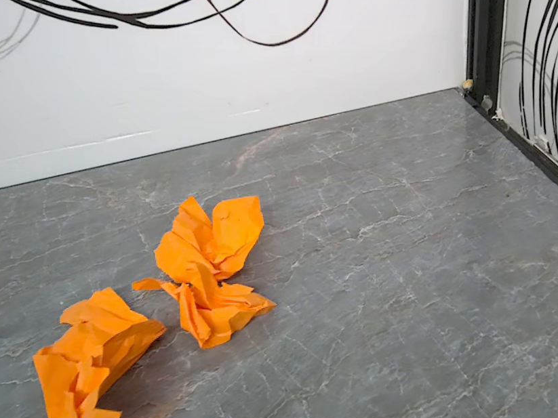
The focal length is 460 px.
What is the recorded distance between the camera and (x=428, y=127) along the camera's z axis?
409 mm

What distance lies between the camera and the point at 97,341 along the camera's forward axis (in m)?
0.289

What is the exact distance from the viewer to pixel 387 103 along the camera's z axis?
46.5cm

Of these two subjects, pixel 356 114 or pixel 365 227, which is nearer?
pixel 365 227

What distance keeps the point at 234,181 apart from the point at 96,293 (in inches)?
5.22

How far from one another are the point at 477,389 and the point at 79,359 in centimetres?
21.0

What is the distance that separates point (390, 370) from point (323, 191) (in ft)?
0.548

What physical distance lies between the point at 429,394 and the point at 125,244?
247 mm

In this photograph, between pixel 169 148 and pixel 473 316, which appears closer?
pixel 473 316

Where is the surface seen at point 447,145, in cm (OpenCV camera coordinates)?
(14.8, -5.2, 37.7)

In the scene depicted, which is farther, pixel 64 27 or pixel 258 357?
pixel 64 27

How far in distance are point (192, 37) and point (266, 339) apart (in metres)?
0.304

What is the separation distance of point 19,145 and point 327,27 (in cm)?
30.7

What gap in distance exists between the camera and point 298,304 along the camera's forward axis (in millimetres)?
283

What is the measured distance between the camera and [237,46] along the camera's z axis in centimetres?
47.1

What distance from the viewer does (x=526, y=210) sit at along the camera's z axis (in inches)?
11.47

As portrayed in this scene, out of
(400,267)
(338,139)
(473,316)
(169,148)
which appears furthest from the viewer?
(169,148)

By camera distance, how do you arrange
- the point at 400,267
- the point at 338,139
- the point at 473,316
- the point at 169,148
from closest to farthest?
1. the point at 473,316
2. the point at 400,267
3. the point at 338,139
4. the point at 169,148

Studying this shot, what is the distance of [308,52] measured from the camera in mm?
476

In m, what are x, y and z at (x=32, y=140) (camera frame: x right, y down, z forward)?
(-0.216, -0.060, 0.508)

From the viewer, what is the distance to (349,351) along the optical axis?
0.805 feet

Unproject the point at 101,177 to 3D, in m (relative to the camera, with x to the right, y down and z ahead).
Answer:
(-0.145, -0.026, 0.460)

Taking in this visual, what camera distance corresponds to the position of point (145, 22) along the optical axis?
1.512 feet
